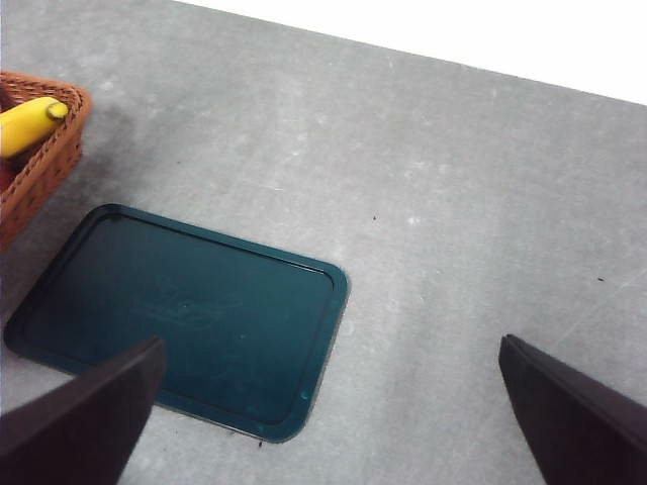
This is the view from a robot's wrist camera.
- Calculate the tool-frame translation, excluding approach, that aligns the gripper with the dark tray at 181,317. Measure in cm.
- left: 13.3 cm; down: 13.7 cm
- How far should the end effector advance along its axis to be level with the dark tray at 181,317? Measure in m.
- approximately 0.247 m
